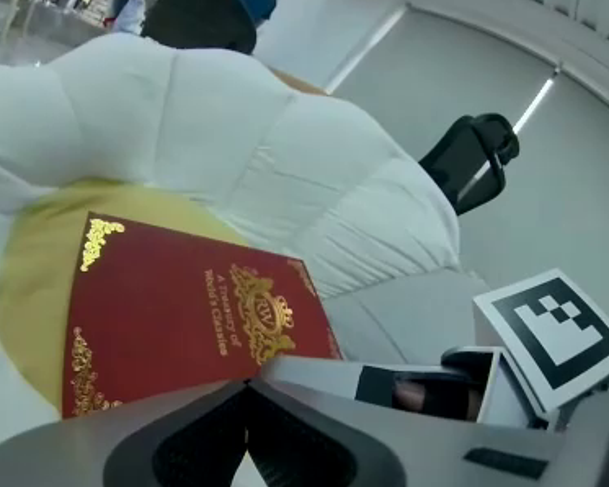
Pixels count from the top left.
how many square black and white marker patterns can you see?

there's just one marker pattern.

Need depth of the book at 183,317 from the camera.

6.6 inches

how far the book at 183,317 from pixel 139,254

2.5 inches

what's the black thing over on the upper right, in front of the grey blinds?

an office chair

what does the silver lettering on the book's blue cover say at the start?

the cover's red with gold lettering, starting "a treasury of"

